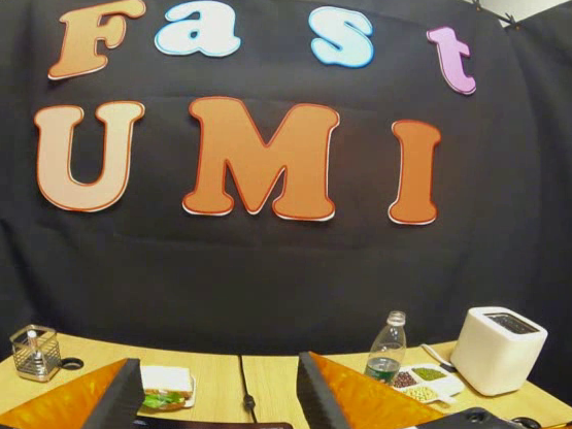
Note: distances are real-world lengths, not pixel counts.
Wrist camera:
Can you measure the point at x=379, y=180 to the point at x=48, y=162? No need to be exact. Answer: ~0.86 m
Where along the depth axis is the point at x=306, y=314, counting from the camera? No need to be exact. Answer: ~0.78 m
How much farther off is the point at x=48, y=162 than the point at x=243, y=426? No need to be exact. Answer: ~0.32 m
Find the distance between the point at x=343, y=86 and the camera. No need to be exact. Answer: ~0.79 m
